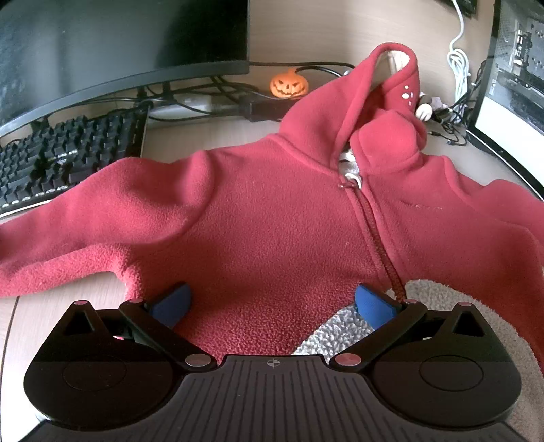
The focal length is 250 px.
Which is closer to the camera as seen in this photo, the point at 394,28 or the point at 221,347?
the point at 221,347

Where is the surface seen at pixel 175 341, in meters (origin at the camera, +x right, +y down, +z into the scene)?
(-0.028, 0.036, 0.070)

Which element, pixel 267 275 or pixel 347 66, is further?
pixel 347 66

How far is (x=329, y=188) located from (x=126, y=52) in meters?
0.272

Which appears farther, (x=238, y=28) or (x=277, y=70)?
(x=277, y=70)

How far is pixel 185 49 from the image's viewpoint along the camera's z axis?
231 millimetres

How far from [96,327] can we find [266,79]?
1.382 feet

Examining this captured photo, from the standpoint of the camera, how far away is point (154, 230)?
169 millimetres

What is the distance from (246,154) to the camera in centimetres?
24.4

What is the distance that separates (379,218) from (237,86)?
31.5 centimetres

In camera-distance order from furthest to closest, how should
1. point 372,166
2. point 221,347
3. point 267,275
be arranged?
point 372,166 → point 267,275 → point 221,347

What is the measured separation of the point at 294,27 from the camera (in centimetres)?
33.1

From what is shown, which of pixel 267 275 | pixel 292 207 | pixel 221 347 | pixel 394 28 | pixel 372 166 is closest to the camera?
pixel 221 347

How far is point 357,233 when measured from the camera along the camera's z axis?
0.191 m

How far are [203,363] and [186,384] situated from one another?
0.010 meters

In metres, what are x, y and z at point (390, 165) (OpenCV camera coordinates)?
(0.128, -0.062, 0.244)

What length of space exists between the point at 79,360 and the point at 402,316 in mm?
107

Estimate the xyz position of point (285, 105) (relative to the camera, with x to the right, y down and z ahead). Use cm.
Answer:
(2.6, -18.0, 36.2)

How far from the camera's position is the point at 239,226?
0.621ft

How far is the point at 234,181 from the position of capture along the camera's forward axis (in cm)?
21.7

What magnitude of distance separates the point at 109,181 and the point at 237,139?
18.4 cm

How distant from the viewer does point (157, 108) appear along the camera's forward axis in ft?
1.079

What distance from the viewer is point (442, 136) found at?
404 millimetres
